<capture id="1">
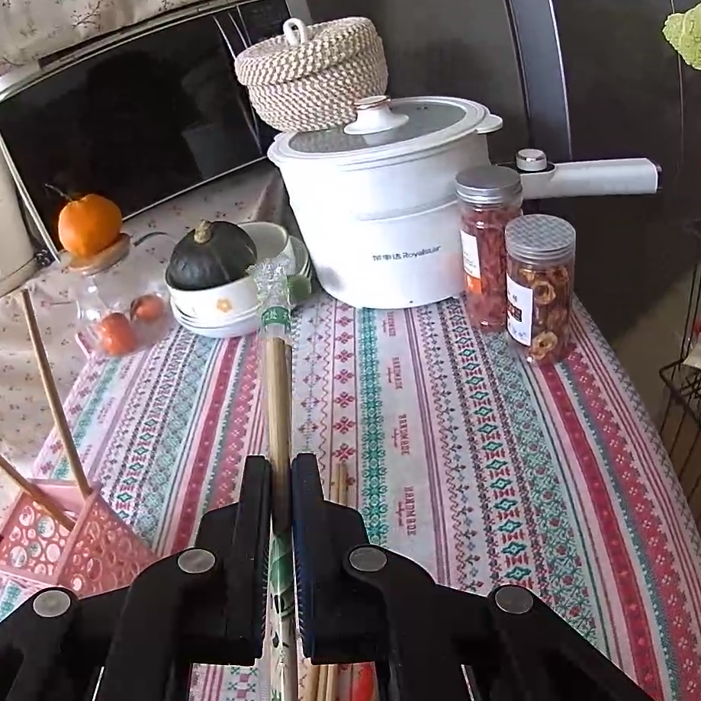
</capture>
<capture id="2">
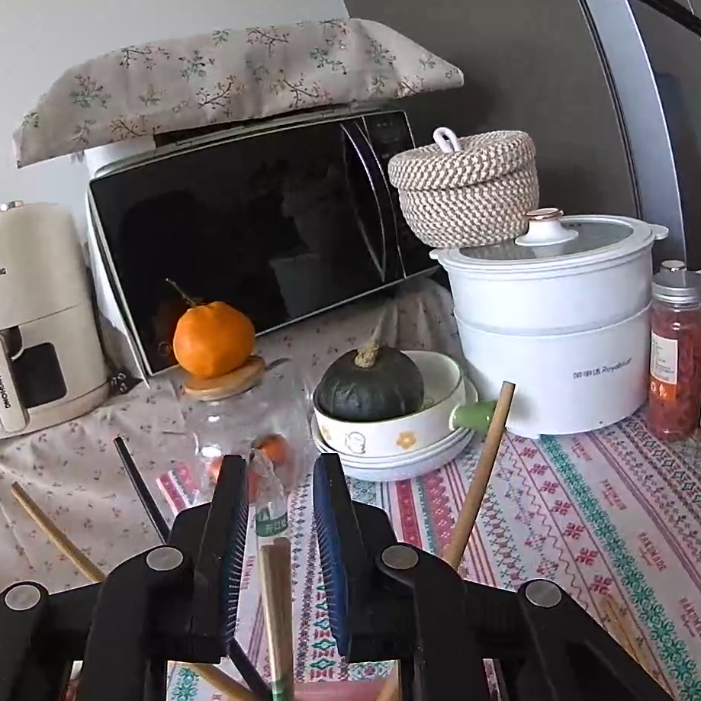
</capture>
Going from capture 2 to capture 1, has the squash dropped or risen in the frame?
Risen
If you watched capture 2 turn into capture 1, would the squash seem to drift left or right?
Left
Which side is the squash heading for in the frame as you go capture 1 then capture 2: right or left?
Right
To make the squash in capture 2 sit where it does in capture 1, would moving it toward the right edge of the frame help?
No
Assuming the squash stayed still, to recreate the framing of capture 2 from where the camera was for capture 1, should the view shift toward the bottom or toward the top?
Toward the top
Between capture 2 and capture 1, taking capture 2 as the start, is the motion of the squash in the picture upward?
Yes
